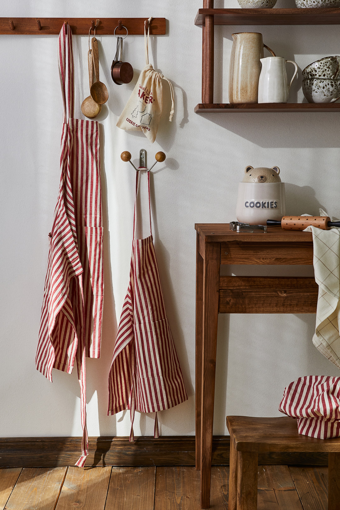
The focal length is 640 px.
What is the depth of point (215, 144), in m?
1.97
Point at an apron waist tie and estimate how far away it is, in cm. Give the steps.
Location: (82, 386)
Edges: (80, 275), (83, 464)
Size in pixels = sqrt((83 - 80)^2 + (464 - 275)^2) = 189 px
Actual size ≈ 58.9 cm
Distance from the camera = focal length * actual size / size in pixels = 640 * 58.9 / 189 = 199.4 cm
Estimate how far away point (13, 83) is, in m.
1.94
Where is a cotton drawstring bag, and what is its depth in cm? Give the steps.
Location: (145, 100)
Edges: (146, 137), (151, 16)
Size in pixels = sqrt((151 - 146)^2 + (137 - 16)^2) = 121 px
Actual size ≈ 35.8 cm
Distance from the camera = focal length * actual size / size in pixels = 640 * 35.8 / 121 = 189.4 cm
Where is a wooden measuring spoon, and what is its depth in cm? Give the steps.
Location: (89, 100)
Edges: (89, 50), (91, 118)
Size in pixels = sqrt((91 - 89)^2 + (118 - 50)^2) = 68 px
Actual size ≈ 20.4 cm
Distance from the camera = focal length * actual size / size in pixels = 640 * 20.4 / 68 = 192.0 cm
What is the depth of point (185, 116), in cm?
195.7
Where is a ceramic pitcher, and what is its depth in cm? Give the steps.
Location: (245, 67)
Edges: (240, 102), (250, 32)
Size in pixels = sqrt((250 - 240)^2 + (102 - 32)^2) = 71 px
Actual size ≈ 20.3 cm
Distance from the camera = focal length * actual size / size in pixels = 640 * 20.3 / 71 = 183.0 cm
